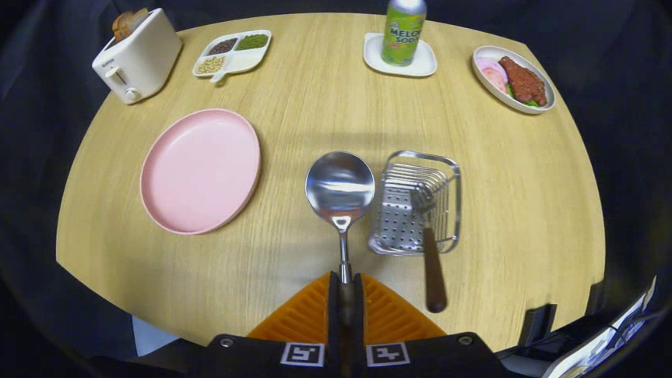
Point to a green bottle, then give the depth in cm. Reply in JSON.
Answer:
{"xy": [404, 24], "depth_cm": 30.7}

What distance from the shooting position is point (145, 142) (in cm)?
36.7

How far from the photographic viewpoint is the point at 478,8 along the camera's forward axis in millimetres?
460

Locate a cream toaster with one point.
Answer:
(138, 55)

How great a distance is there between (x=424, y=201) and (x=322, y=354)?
0.881 ft

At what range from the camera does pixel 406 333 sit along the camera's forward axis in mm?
82

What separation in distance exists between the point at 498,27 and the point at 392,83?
1.791 ft

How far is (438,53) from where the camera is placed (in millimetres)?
420

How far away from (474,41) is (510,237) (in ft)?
1.676

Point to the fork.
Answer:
(430,236)

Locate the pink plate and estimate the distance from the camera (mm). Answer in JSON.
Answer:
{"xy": [202, 170], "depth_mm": 335}

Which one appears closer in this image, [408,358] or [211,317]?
[408,358]

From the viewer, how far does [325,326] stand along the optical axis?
0.089 meters

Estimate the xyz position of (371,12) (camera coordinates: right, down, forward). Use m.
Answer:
(0.097, -0.575, 0.559)

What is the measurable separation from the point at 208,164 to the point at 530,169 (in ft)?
1.615

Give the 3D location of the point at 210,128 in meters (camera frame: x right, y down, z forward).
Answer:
(-0.198, -0.106, 0.356)

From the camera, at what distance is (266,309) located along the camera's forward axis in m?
0.273

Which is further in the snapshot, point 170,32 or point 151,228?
point 170,32

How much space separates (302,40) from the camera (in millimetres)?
455

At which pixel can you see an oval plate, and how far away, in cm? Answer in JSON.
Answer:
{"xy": [513, 79], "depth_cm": 36.8}

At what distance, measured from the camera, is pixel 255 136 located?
325mm

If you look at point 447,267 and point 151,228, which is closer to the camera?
point 447,267

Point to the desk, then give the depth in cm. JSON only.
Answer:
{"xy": [526, 210], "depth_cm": 29.4}
